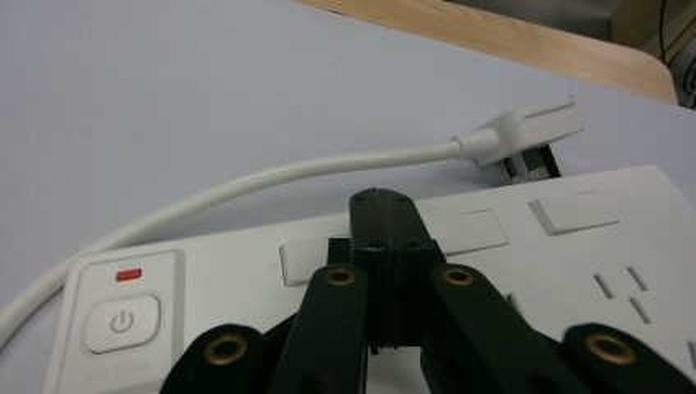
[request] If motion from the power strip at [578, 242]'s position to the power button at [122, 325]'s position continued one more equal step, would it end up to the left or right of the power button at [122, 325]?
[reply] left
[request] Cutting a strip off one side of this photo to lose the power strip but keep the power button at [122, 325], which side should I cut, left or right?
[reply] right
